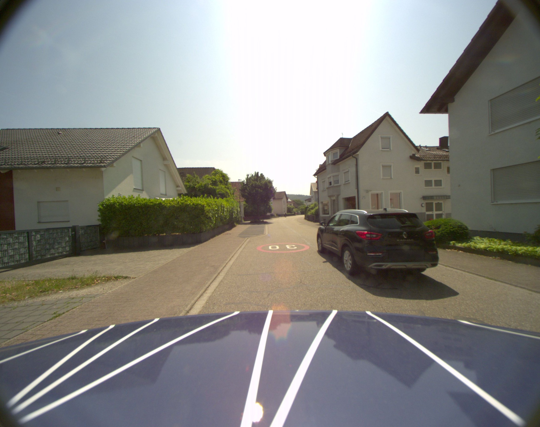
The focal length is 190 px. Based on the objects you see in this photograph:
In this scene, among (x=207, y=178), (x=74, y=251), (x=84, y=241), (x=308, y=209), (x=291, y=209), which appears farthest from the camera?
(x=291, y=209)

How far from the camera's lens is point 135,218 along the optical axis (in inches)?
389

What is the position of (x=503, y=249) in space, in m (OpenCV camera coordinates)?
(7.35, 1.06, 6.00)

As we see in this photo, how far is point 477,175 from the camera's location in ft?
26.1

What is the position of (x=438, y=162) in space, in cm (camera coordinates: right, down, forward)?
(1615, -509, 1835)

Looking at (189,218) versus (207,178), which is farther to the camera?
(207,178)

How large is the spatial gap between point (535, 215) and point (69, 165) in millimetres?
19245

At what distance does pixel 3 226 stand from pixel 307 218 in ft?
108

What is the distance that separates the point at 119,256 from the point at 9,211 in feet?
23.0

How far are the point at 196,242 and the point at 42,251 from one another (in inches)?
221

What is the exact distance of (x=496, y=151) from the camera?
287 inches

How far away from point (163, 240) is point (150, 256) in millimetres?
2274

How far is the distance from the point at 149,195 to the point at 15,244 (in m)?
8.38

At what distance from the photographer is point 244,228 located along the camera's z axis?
2035 cm

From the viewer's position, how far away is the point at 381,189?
55.4 feet

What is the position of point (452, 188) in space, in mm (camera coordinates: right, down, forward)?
(8551, -1292, 8923)

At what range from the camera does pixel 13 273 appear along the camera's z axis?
6433 mm

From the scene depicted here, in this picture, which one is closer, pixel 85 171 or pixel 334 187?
pixel 85 171

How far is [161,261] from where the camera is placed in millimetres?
7209

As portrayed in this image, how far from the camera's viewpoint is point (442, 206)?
58.8ft

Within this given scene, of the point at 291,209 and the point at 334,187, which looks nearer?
the point at 334,187

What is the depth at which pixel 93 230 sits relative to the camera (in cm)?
946

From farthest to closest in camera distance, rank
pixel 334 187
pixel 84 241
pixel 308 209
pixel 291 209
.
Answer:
pixel 291 209 > pixel 308 209 > pixel 334 187 > pixel 84 241
